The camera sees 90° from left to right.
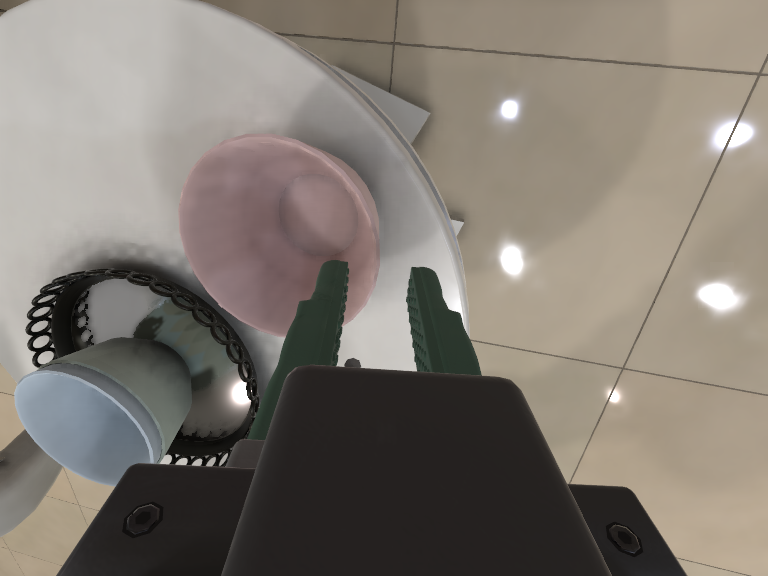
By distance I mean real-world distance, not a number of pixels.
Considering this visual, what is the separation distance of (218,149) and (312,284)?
0.102 metres

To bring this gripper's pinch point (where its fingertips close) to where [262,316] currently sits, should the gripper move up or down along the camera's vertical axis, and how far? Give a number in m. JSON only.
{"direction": "down", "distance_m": 0.020}

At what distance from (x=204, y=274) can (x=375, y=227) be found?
10.6cm

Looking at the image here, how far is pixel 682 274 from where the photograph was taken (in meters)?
0.643

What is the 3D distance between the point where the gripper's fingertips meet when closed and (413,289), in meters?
0.023

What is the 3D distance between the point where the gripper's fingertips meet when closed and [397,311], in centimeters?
10.8

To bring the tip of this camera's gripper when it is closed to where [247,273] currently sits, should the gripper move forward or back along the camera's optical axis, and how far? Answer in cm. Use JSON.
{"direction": "forward", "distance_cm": 7.1}

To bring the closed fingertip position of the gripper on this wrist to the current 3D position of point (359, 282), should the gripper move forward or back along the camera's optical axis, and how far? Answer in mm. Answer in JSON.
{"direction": "forward", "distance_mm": 56}

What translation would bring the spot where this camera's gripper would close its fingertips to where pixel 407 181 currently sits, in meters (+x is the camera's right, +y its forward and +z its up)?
(0.017, 0.065, 0.062)

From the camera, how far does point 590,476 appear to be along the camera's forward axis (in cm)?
86.5

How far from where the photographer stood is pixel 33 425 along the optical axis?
289mm

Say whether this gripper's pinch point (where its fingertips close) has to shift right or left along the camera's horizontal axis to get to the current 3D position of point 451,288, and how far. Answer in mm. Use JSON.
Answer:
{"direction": "right", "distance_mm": 48}

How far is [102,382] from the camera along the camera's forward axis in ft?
0.833

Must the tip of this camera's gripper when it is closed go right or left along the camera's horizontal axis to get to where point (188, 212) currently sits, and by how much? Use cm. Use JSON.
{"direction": "left", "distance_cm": 10.1}

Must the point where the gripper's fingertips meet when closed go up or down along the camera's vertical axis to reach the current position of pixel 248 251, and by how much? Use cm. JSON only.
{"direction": "up", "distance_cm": 2.0}

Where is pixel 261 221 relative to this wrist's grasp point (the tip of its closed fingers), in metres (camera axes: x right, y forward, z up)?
(-0.078, 0.082, 0.040)

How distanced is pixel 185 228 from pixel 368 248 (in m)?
0.102

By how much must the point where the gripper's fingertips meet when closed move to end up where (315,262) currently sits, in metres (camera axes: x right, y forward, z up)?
(-0.044, 0.093, 0.014)

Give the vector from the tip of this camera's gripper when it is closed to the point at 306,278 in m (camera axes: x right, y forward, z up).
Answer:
(-0.049, 0.088, 0.003)

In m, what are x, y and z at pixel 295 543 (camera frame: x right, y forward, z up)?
(-0.007, 0.030, -0.020)
